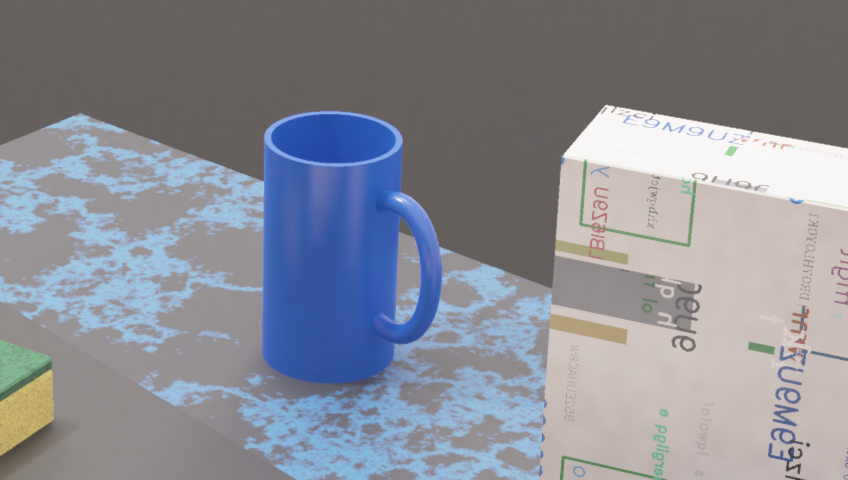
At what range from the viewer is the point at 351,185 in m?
1.125

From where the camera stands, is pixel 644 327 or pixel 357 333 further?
pixel 357 333

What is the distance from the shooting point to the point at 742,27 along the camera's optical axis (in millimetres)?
3916

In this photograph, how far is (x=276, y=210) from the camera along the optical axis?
44.97 inches

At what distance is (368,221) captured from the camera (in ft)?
3.731

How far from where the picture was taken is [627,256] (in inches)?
38.01

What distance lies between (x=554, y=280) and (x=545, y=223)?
7.337 ft

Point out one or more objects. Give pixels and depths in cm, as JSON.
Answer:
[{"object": "mug", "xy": [338, 248], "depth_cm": 113.8}]

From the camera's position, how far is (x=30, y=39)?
12.275 feet

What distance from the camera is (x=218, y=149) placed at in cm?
339.1

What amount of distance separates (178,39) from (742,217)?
9.472 feet

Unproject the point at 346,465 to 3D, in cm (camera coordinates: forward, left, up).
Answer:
(110.1, 3.5, -10.3)

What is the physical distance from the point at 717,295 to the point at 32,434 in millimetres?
339

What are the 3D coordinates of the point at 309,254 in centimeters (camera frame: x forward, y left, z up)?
(114.0, 5.4, -0.7)

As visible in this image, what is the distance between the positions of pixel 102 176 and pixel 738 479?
51.4 cm

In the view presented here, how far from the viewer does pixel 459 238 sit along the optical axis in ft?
10.378

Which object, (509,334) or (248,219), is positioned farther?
(248,219)
